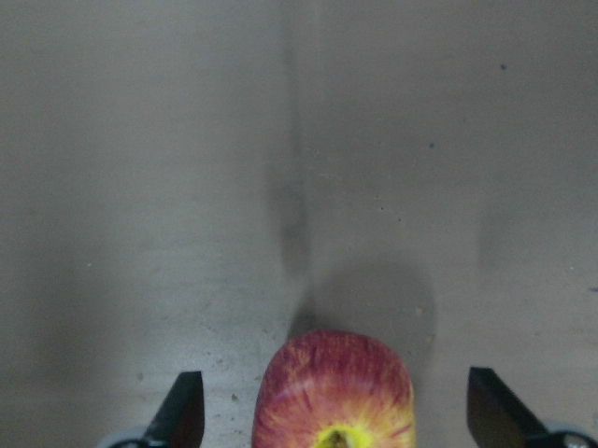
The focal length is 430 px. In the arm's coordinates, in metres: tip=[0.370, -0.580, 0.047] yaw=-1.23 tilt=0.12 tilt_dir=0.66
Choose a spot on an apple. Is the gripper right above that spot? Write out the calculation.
Apple: pixel (337, 389)
Spot straight below the gripper: (333, 381)
Offset right in the image ~ 0.001 m
Offset up in the image ~ 0.001 m
Image right, in the arm's axes = (cos(yaw), sin(yaw)) = (cos(-1.23), sin(-1.23)) = (0.334, -0.942)
Image up, in the arm's axes = (-sin(yaw), cos(yaw)) = (0.942, 0.334)
Move = offset right * image right + offset up * image up = 0.001 * (0.334, -0.942) + 0.001 * (0.942, 0.334) = (0.001, -0.001) m
New position = tip + move = (0.370, -0.580) + (0.001, -0.001) = (0.371, -0.581) m
Distance to move = sqrt(0.001**2 + (-0.001)**2) = 0.001 m
Lined up (within 0.02 m)? 0.001 < 0.02, so yes
